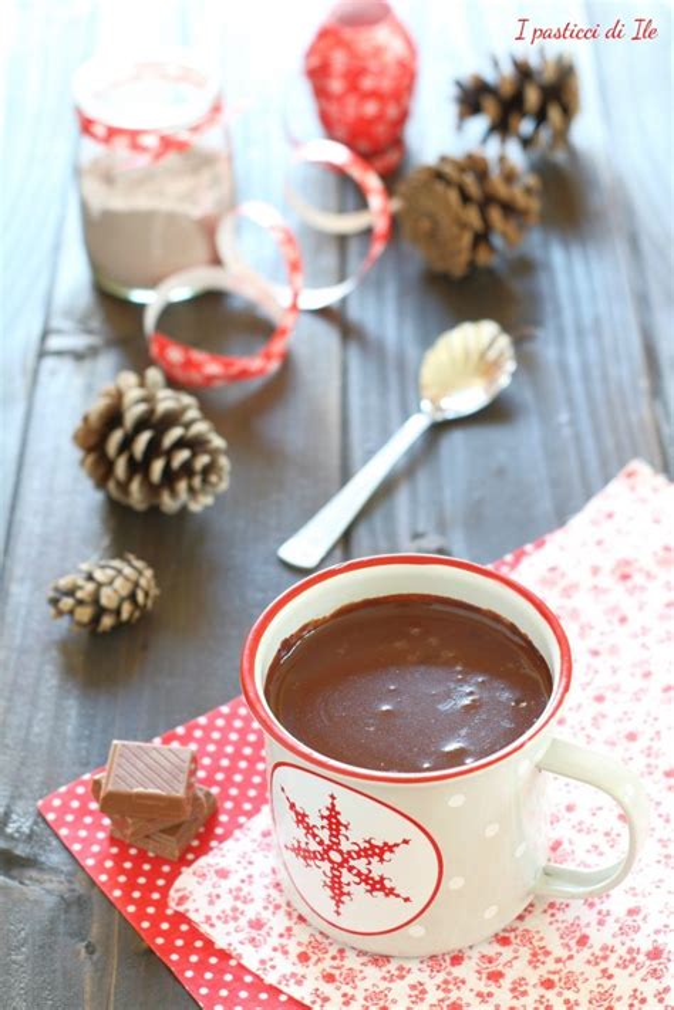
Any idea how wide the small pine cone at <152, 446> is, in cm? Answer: 5.0 cm
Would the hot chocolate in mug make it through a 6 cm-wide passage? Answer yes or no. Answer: no
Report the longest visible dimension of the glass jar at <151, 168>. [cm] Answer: 8.9 cm
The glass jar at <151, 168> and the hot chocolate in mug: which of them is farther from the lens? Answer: the glass jar
